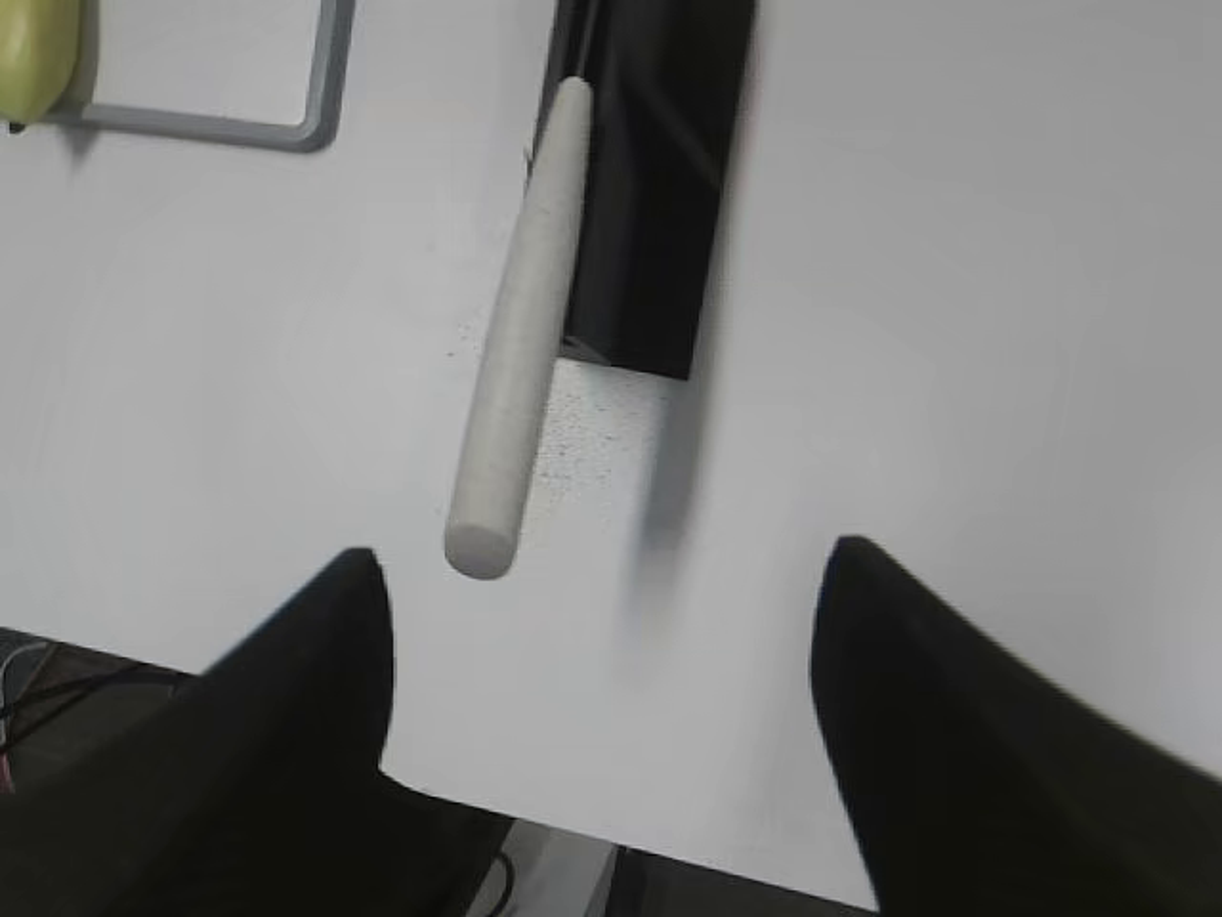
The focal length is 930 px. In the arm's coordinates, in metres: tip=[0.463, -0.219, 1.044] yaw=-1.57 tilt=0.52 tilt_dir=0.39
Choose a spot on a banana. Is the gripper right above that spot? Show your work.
Banana: at (41, 29)
Going straight down, the gripper lands at: (728, 517)
Offset right in the image ≈ -0.266 m
Offset up in the image ≈ 0.195 m
Image right, in the arm's axes = (cos(yaw), sin(yaw)) = (cos(-1.57), sin(-1.57)) = (0.001, -1.000)
Image up, in the arm's axes = (-sin(yaw), cos(yaw)) = (1.000, 0.001)
Move = offset right × image right + offset up × image up = -0.266 × (0.001, -1.000) + 0.195 × (1.000, 0.001) = (0.195, 0.266) m
Goal = tip + move = (0.463, -0.219) + (0.195, 0.266) = (0.658, 0.047) m
Distance to move = √(0.195² + 0.266²) = 0.330 m
Lined up (within 0.02 m)? 0.330 ≥ 0.02, so no
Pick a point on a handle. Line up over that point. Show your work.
Handle: at (527, 316)
Going straight down, the gripper lands at: (728, 517)
Offset right in the image ≈ -0.039 m
Offset up in the image ≈ 0.058 m
Image right, in the arm's axes = (cos(yaw), sin(yaw)) = (cos(-1.57), sin(-1.57)) = (0.001, -1.000)
Image up, in the arm's axes = (-sin(yaw), cos(yaw)) = (1.000, 0.001)
Move = offset right × image right + offset up × image up = -0.039 × (0.001, -1.000) + 0.058 × (1.000, 0.001) = (0.058, 0.039) m
Goal = tip + move = (0.463, -0.219) + (0.058, 0.039) = (0.521, -0.180) m
Distance to move = √(0.058² + 0.039²) = 0.070 m
Lined up already (within 0.02 m)? 0.070 ≥ 0.02, so no
